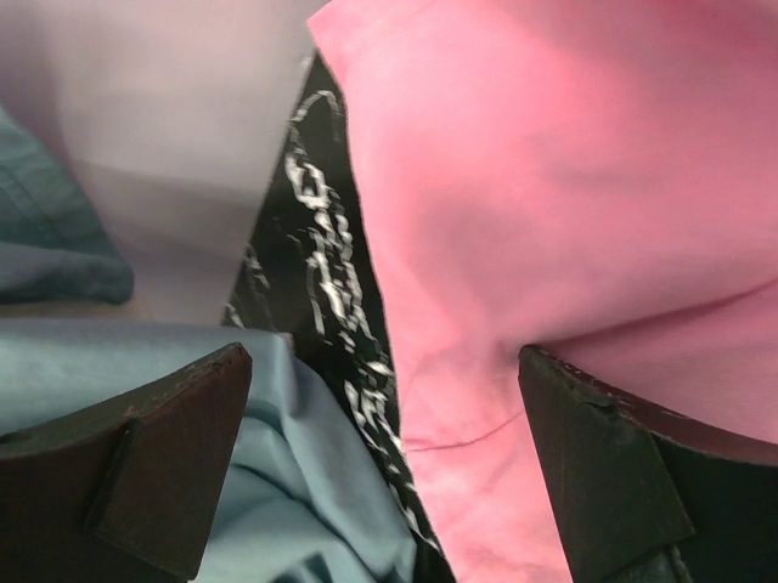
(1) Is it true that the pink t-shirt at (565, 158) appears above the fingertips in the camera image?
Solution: Yes.
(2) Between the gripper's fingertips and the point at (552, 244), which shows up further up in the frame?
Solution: The point at (552, 244).
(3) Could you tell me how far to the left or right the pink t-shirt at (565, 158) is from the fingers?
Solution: Right by 46 millimeters.
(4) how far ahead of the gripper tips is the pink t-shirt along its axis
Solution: 22 millimeters.
